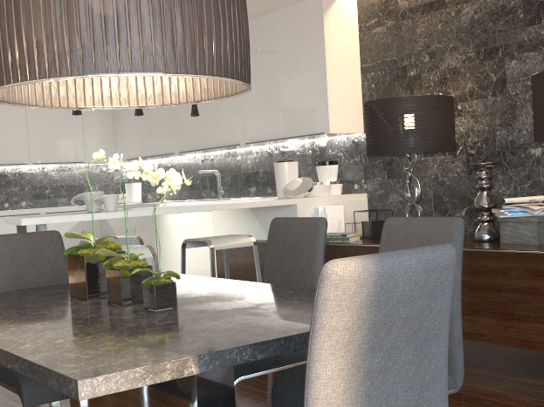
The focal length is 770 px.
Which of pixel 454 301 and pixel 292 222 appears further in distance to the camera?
pixel 292 222

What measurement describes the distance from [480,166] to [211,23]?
2881mm

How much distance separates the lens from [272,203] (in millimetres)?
5426

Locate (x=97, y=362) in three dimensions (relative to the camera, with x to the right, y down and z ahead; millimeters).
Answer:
(-362, 330, 1596)

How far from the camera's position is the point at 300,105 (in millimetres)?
6007

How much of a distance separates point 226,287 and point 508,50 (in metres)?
3.02

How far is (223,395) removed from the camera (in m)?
2.06

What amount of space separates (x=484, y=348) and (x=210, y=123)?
361 centimetres

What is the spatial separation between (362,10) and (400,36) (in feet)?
1.51

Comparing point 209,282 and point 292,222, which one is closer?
point 209,282

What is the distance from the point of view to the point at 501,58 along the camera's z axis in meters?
4.90

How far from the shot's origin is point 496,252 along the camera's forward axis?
4.17 meters

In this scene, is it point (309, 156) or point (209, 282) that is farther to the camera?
point (309, 156)

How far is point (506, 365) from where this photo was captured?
4.21m

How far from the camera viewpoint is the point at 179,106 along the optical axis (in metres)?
7.49

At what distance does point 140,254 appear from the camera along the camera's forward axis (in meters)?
2.46

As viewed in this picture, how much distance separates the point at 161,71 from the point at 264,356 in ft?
2.67

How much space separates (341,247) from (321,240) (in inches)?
83.8

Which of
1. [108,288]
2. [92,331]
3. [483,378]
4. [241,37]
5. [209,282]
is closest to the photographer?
[92,331]

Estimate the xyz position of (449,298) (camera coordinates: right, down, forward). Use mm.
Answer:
(372, 200, 1597)

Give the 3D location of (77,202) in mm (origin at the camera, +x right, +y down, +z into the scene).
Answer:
(-2201, -7, 8767)

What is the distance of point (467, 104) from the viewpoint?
514cm

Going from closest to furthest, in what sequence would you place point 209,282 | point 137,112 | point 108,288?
1. point 108,288
2. point 209,282
3. point 137,112
